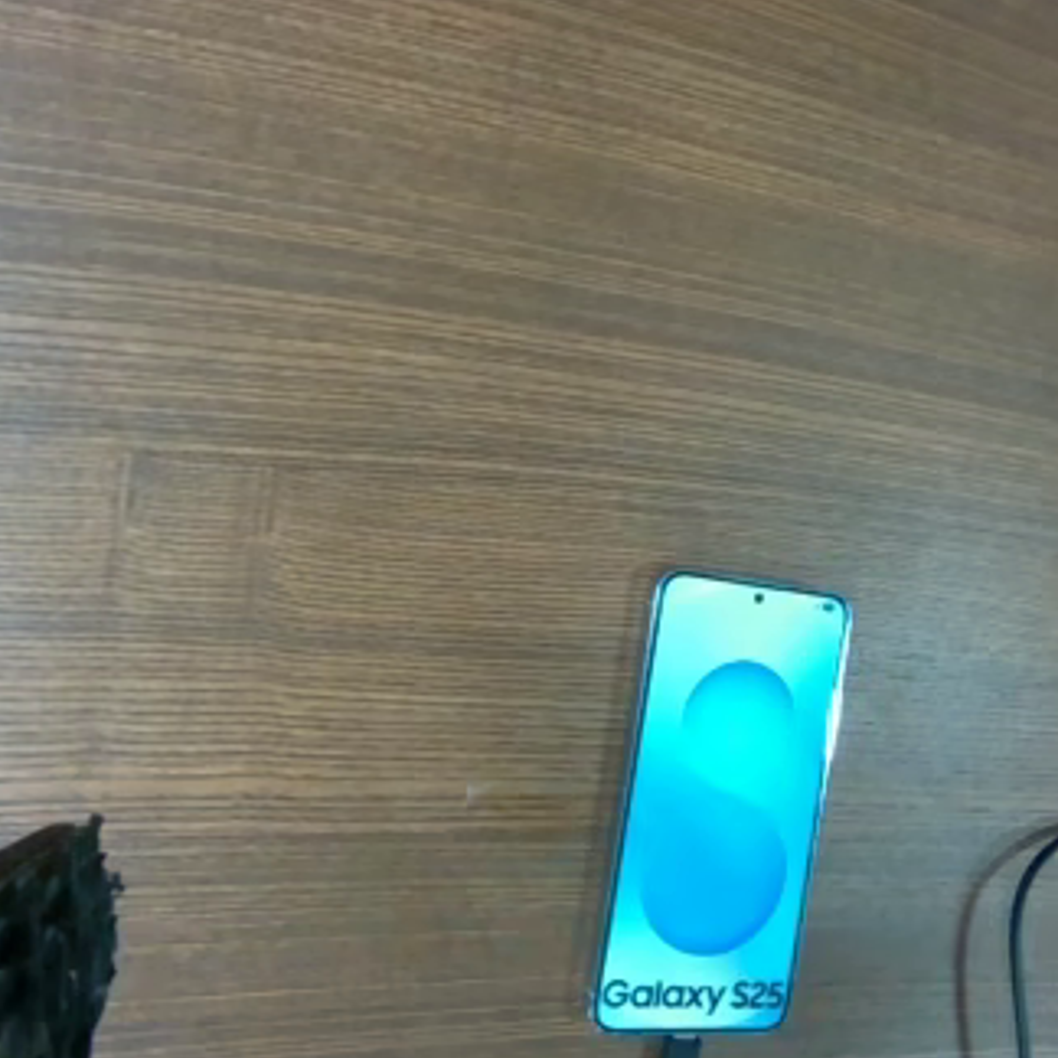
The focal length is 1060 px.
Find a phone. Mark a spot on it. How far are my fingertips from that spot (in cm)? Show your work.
Where the fingertips would meet: pixel (615, 890), depth: about 9.5 cm
Phone: pixel (749, 638), depth: about 34.3 cm
Ahead = object depth - fingertip depth = 34.3 - 9.5 = 24.8 cm
Right of the fingertips: about 4.1 cm
Down from the fingertips: about 0.6 cm
Total distance = sqrt(ahead^2 + right^2 + down^2) = sqrt(24.8^2 + 4.1^2 + 0.6^2) = 25.1 cm
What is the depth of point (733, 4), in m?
0.348
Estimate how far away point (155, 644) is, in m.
0.287
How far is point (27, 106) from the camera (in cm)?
27.5
